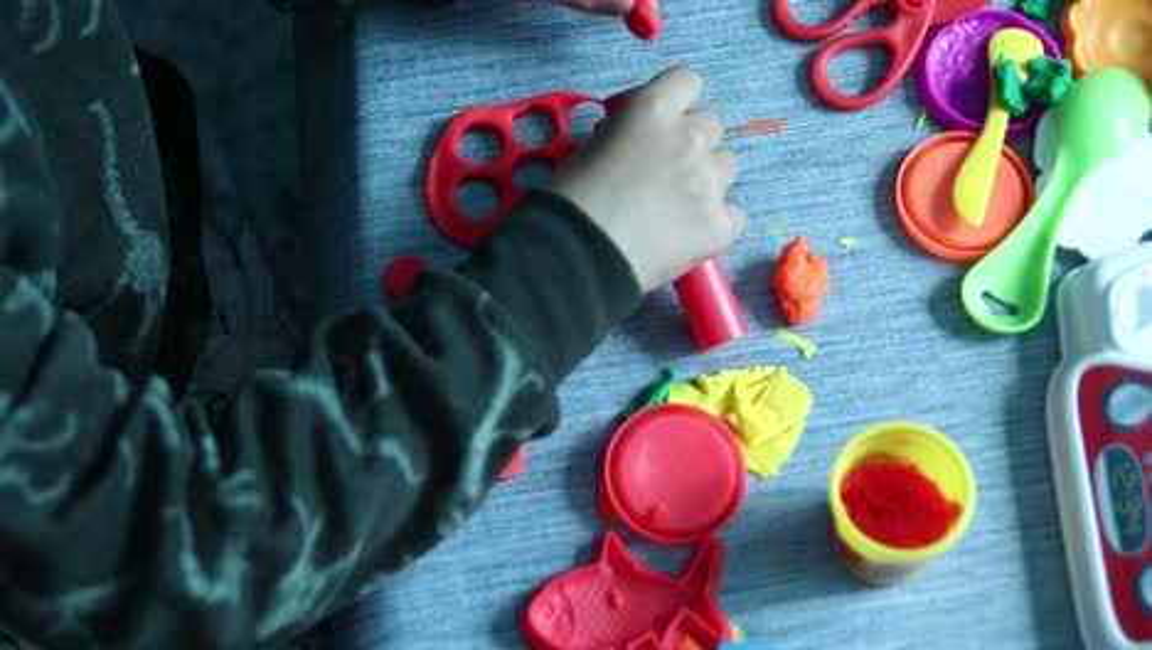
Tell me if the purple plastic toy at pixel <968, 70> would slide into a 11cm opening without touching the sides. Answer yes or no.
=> yes
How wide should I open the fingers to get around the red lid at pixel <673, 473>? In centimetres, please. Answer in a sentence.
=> The red lid at pixel <673, 473> is roughly 5.9cm across.
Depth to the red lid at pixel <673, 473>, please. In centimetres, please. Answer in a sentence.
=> The estimated depth of the red lid at pixel <673, 473> from the camera is 75.8cm.
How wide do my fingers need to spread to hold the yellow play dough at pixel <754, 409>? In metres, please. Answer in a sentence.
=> The breadth of the yellow play dough at pixel <754, 409> is about 0.052m.
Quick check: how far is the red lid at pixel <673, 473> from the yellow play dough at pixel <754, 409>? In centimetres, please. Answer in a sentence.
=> The distance separating the red lid at pixel <673, 473> and the yellow play dough at pixel <754, 409> is roughly 4.4cm.
